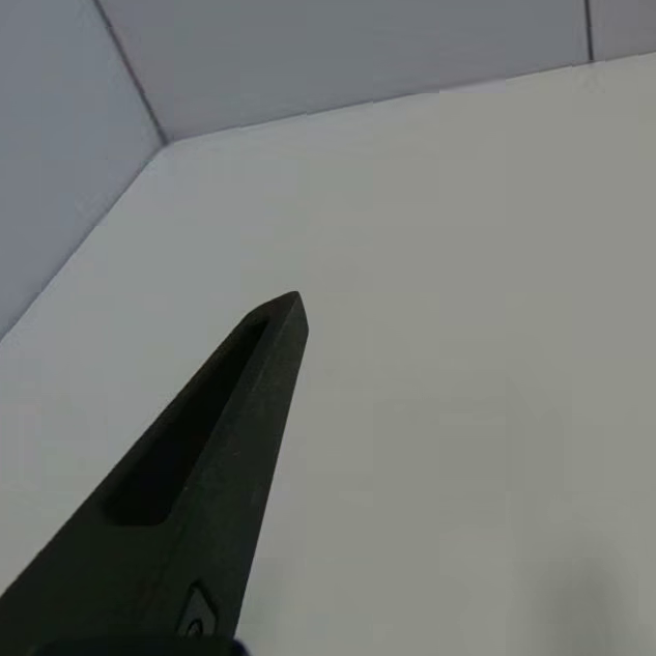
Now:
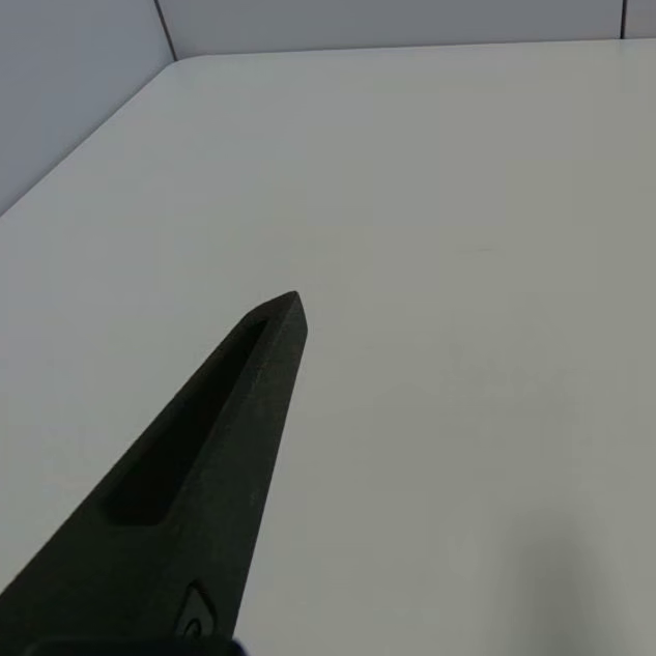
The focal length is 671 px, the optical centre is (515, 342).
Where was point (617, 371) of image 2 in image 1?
[622, 396]
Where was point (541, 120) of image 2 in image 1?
[523, 153]
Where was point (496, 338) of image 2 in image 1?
[502, 377]
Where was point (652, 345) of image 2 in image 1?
[653, 366]
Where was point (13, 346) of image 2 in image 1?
[43, 442]
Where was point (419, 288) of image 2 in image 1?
[422, 337]
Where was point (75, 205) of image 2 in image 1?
[86, 295]
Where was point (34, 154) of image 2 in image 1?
[43, 251]
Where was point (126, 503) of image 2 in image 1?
on the gripper
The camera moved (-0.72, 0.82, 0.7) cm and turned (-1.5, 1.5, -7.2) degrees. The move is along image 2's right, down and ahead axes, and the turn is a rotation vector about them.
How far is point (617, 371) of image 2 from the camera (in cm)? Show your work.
Match in image 1: (622, 396)
Lens distortion: small
Corrected for the turn = (622, 396) rotated by (1.5, -1.5, 7.2) degrees = (597, 390)
Shift in x = 597 - 617 = -20 px
Pixels from centre = 597 - 515 = 82 px
Depth = (focal length * move right - pixels from centre * move ahead) / shift = (671 * (-0.72) - 82 * 0.7) / (-20) = (-483.12 - 57.4) / (-20) = -540.52 / (-20) = 27.0 cm
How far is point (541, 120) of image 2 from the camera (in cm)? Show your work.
Match in image 1: (523, 153)
Lens distortion: small
Corrected for the turn = (523, 153) rotated by (1.5, -1.5, 7.2) degrees = (530, 135)
Shift in y = 135 - 120 = 15 px
Pixels from centre = 135 - 342 = -207 px
Depth = (focal length * move down - pixels from centre * move ahead) / shift = (671 * 0.82 - (-207) * 0.7) / 15 = (550.22 - (-144.9)) / 15 = 695.12 / 15 = 46.3 cm
